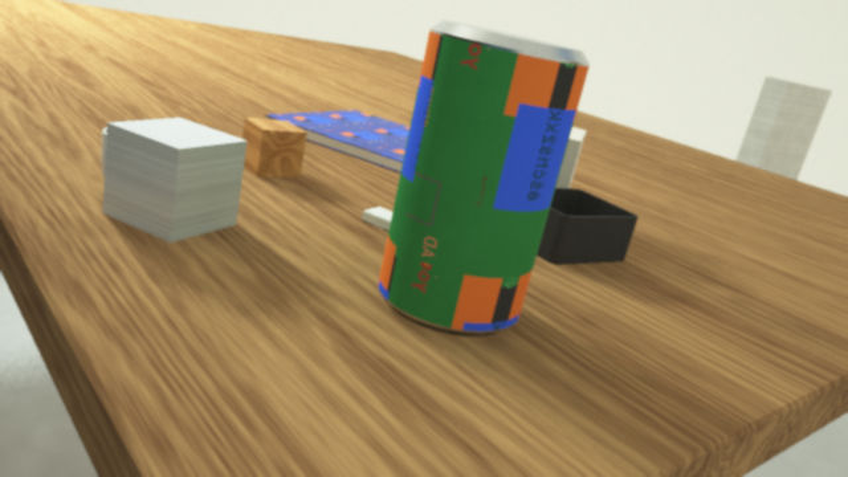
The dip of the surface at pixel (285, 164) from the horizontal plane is 90°.
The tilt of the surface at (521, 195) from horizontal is 90°.
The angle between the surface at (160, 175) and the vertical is 0°.
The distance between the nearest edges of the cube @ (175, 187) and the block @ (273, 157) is 8.0 cm.
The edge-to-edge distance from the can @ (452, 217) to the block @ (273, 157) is 15.7 cm.
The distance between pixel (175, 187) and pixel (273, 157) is 14.2 cm.
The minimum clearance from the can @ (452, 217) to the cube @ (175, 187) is 8.9 cm.
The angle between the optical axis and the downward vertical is 71°.
